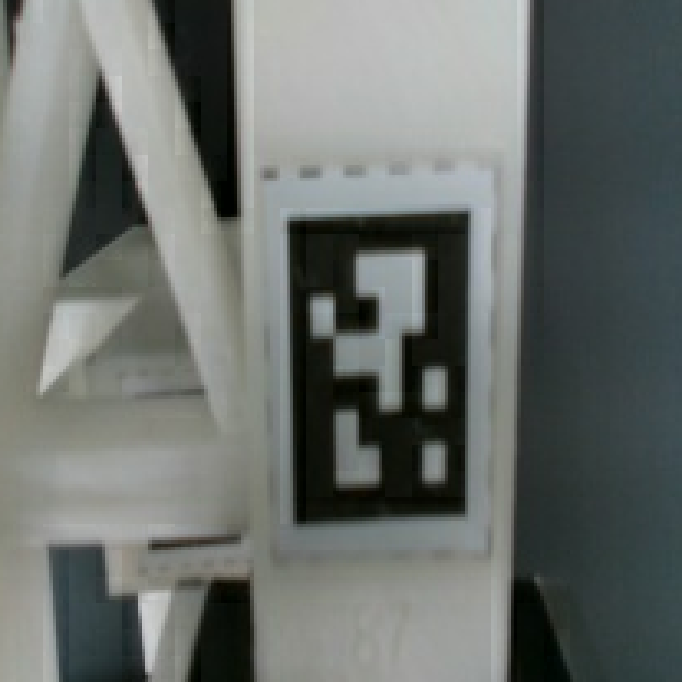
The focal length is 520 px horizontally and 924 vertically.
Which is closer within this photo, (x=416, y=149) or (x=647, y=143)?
(x=416, y=149)

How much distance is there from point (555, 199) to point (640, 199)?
32 millimetres

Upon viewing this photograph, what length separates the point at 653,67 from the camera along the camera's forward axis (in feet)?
0.618

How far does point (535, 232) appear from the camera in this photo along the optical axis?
0.653ft

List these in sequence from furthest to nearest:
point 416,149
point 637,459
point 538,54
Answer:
point 637,459
point 538,54
point 416,149

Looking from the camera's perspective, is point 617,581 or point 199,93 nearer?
point 199,93

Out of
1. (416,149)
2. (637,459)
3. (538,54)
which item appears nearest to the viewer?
(416,149)

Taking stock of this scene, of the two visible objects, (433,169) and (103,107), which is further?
(103,107)

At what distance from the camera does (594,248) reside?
0.200 meters

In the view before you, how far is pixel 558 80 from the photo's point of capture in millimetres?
190

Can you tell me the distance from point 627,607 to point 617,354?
0.065m

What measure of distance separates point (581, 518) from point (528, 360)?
46 millimetres

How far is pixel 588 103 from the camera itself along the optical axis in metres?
0.191

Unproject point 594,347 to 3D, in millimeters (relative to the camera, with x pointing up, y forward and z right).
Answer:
(-1, 206, 100)

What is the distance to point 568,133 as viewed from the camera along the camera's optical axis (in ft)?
0.633

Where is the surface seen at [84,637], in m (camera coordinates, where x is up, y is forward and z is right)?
(-0.073, 0.228, -0.112)

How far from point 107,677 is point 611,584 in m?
0.219

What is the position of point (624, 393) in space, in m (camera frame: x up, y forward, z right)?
(-0.012, 0.209, 0.113)

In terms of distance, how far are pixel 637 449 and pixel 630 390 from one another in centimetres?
1.5

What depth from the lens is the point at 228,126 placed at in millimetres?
195

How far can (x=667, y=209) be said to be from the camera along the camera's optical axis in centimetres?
19.6

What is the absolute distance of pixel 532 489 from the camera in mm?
216

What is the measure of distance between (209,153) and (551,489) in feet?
0.514
